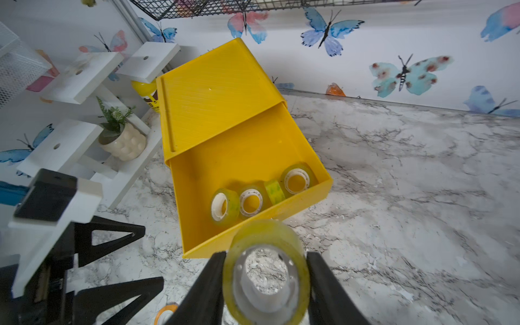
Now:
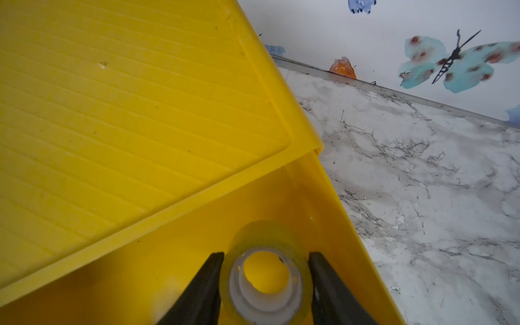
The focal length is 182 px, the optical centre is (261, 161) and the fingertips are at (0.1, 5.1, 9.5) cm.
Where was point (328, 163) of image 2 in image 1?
[324, 149]
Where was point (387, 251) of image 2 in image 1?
[369, 202]
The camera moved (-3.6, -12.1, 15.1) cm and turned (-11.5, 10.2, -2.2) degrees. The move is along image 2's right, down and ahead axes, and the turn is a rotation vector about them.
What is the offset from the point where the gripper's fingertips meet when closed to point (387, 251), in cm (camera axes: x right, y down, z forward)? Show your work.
In image 1: (369, 202)
Lens distortion: small
Without the rotation = (369, 202) rotated by (11.5, -10.2, 2.2) degrees = (326, 166)
Parallax in y = 166 − 251 = -85 px
Pixels from centre = 166 − 161 = 5 px
Depth = (focal length × move down − pixels from centre × move ahead) ÷ parallax = (182 × (-12.1) − 5 × 15.1) ÷ (-85) = (-2202.2 − 75.5) ÷ (-85) = -2277.7 ÷ (-85) = 26.8 cm
Right of the camera ≈ 18.6 cm
Down from the camera ≈ 12.4 cm
From the fingertips = (right, down, depth) − fingertips = (18.6, 12.4, 26.8) − (0.1, 5.1, 9.5) = (18.5, 7.3, 17.3) cm
Between the fingers? no
